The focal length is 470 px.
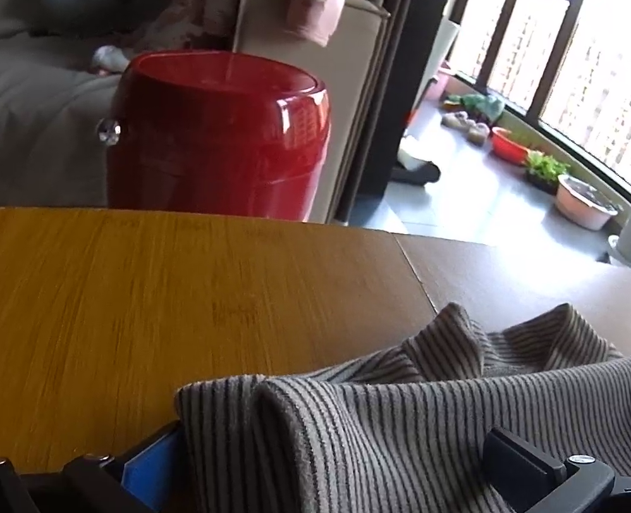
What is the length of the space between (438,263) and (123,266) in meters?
0.190

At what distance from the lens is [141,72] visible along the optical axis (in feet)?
1.444

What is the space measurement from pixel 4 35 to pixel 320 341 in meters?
1.328

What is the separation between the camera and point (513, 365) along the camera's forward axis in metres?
0.212

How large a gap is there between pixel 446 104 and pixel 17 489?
363.2 centimetres

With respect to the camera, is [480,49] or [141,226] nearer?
[141,226]

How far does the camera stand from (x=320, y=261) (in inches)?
10.63

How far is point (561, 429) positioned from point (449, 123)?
302.4cm

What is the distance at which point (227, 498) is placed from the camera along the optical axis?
0.391 ft

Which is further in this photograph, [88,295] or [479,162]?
[479,162]

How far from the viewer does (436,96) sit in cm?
345.8

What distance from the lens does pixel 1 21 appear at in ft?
3.196

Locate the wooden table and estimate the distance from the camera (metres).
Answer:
(116, 311), 0.202 metres

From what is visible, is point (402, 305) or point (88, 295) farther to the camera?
point (402, 305)

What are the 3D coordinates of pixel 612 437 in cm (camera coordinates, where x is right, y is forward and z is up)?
(12.2, 15.6, -7.1)

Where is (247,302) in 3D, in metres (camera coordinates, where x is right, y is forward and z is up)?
(-0.033, 0.227, -0.022)

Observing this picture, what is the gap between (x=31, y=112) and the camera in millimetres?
658

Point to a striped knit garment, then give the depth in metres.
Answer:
[401,438], 0.133 metres

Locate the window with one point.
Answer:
(624, 42)

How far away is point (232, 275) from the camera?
24.2cm

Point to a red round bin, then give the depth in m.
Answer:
[217,134], 0.445 m
